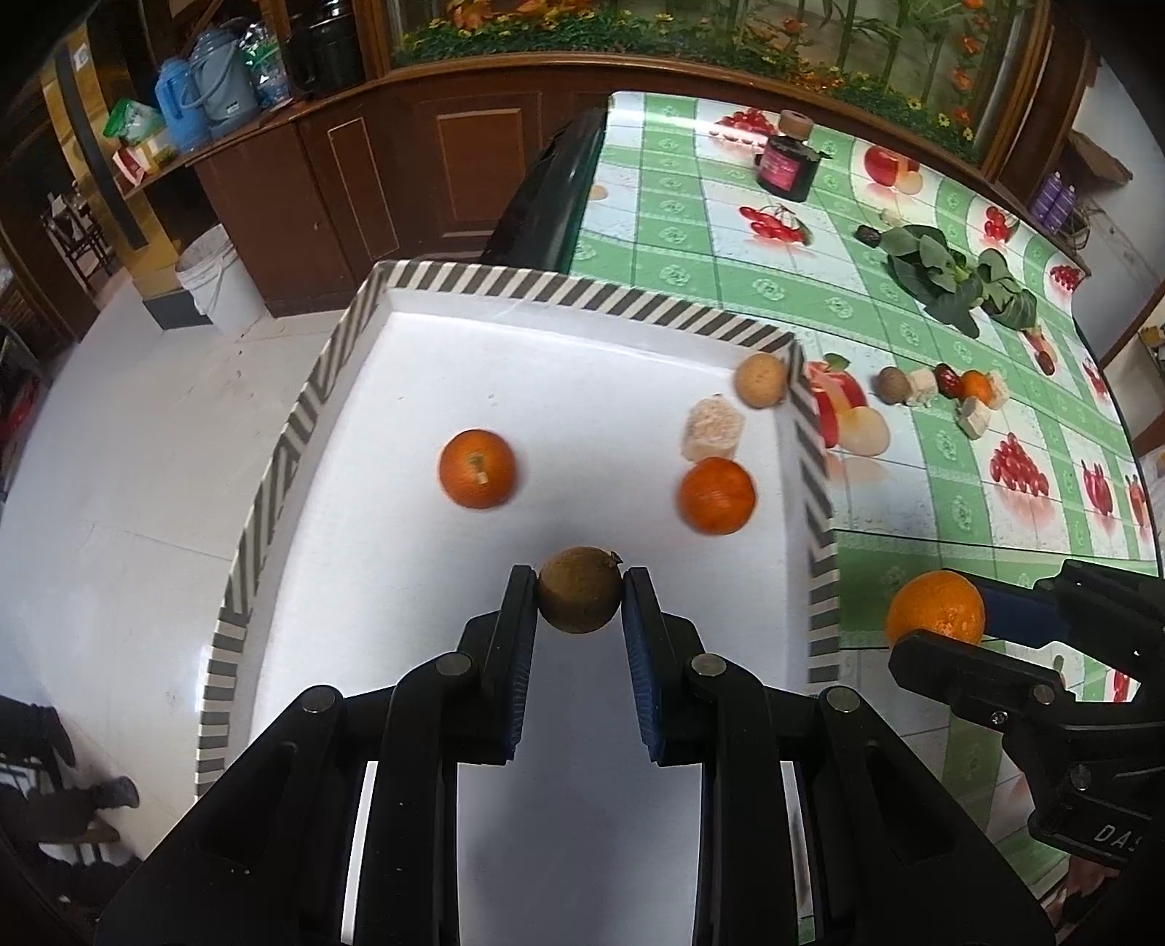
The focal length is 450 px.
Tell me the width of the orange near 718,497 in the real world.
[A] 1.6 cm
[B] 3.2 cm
B
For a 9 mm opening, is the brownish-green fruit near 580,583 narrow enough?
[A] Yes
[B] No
B
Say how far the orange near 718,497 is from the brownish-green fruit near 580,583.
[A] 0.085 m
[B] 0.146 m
A
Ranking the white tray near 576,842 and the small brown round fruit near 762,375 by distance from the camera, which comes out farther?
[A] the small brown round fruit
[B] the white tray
A
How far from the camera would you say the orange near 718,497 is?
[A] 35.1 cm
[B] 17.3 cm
B
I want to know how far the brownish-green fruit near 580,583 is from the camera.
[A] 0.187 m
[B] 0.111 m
B
